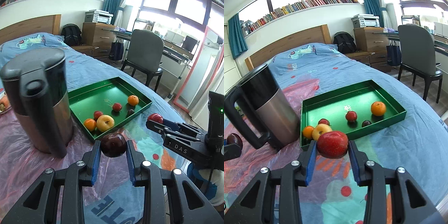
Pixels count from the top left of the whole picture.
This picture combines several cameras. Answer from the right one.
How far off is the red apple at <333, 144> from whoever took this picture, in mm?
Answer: 102
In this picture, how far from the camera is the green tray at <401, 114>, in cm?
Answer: 25.0
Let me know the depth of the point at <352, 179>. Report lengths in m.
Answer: 0.184
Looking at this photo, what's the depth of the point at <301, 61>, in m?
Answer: 1.110
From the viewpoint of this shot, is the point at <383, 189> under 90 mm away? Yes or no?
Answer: Yes
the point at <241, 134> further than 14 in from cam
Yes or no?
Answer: No
